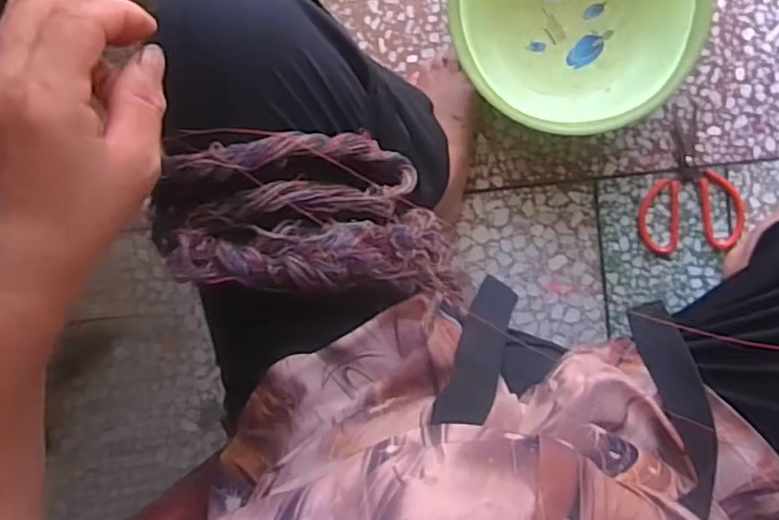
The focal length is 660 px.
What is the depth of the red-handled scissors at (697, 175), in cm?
79.0
